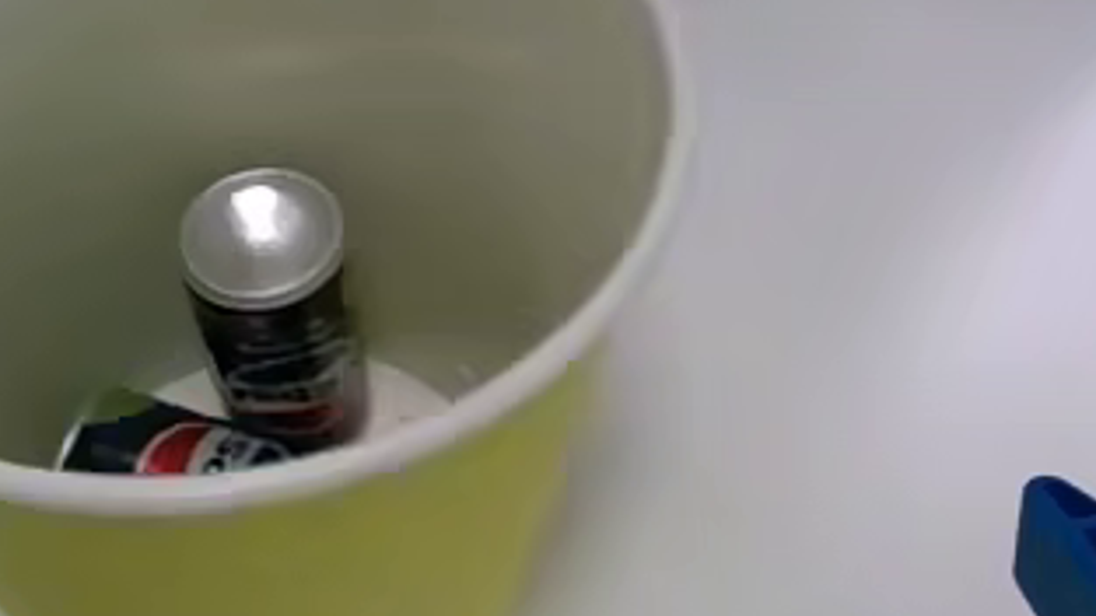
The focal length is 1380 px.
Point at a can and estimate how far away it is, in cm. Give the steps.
Pixel: (264, 271)
Edges: (199, 324), (344, 302)
Span in the image = √((344 - 199)² + (324 - 302)²) = 147 px
Physical span ≈ 4.2 cm
Depth = focal length · physical span / span in the image = 1380 · 4.2 / 147 = 39.4 cm
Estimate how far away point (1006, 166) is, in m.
0.591
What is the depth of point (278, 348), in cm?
39.3
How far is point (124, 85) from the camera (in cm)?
39.2
